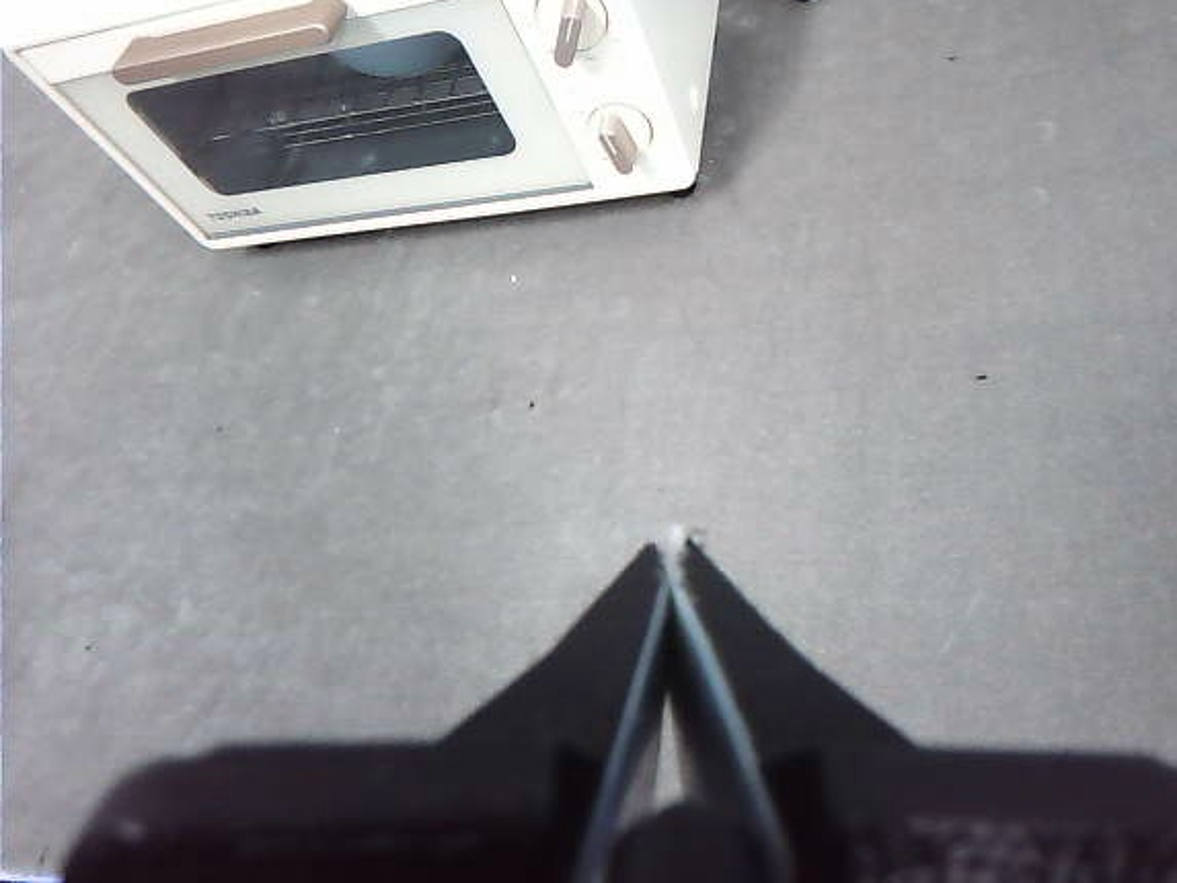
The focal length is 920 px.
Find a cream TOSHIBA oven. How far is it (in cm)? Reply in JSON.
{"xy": [298, 70], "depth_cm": 53.3}
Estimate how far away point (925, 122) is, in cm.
57.0
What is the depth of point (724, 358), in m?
0.516
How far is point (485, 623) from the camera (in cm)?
46.8
